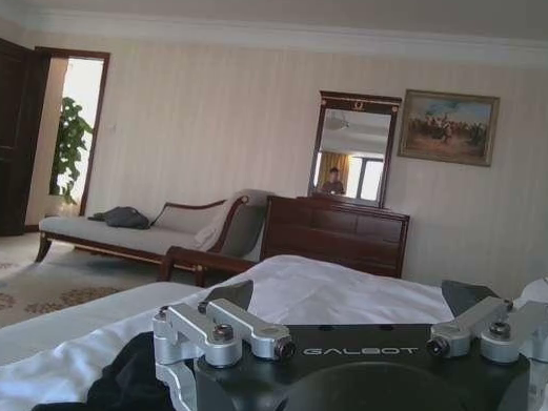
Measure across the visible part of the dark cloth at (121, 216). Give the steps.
Physical size ~ 48.0 cm
Endpoints: (95, 214), (147, 219)
Size in pixels = sqrt((147 - 95)**2 + (219 - 214)**2) = 52 px
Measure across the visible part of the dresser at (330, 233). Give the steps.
Physical size ~ 111.7 cm
Endpoints: (265, 225), (405, 244)
Size in pixels = sqrt((405 - 265)**2 + (244 - 225)**2) = 141 px
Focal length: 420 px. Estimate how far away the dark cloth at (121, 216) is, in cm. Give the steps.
Distance = focal length * physical size / size in pixels = 420 * 48.0 / 52 = 387.7 cm
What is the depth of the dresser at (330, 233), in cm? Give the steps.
Distance = focal length * physical size / size in pixels = 420 * 111.7 / 141 = 332.7 cm
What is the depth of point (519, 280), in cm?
340.3
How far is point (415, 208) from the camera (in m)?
3.60
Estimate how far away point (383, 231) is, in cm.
319.5
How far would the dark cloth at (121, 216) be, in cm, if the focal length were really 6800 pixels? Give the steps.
Distance = focal length * physical size / size in pixels = 6800 * 48.0 / 52 = 6276.9 cm
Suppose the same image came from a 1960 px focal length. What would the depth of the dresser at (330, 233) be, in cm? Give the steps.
Distance = focal length * physical size / size in pixels = 1960 * 111.7 / 141 = 1552.7 cm
